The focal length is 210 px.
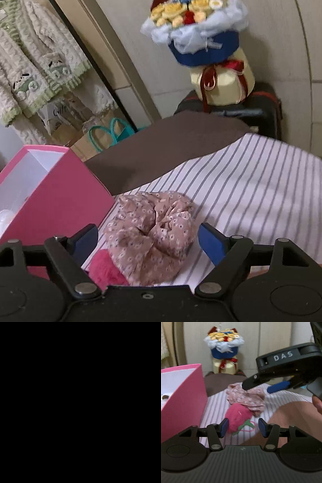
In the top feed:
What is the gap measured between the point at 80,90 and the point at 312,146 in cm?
121.3

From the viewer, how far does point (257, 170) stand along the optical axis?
0.846 ft

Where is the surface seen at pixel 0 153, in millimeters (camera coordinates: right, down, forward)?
(-1159, -85, 1209)

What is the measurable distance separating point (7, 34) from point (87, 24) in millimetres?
412

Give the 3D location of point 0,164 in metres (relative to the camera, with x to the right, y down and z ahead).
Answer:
(-1.169, 0.000, 1.215)

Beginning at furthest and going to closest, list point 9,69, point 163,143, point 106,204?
1. point 9,69
2. point 163,143
3. point 106,204

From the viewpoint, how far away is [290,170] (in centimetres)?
25.3

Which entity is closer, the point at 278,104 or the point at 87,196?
the point at 87,196

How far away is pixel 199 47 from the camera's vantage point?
17.42 inches

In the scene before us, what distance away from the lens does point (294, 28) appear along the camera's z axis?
18.78 inches

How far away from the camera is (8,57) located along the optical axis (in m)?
0.691

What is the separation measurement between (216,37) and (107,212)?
1.476ft

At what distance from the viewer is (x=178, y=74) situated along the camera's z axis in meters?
0.820

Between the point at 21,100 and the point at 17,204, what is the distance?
682 millimetres

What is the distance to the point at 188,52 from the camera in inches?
18.29

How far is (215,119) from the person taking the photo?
378mm

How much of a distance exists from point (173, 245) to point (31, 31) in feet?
3.689

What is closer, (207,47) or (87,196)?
(87,196)

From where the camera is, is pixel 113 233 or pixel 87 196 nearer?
pixel 113 233

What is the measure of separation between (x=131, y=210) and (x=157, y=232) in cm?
3.6

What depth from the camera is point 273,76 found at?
0.644m

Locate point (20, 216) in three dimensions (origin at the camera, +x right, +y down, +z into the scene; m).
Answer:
(-0.150, 0.057, 0.184)

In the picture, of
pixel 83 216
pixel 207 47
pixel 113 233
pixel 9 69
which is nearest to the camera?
pixel 113 233
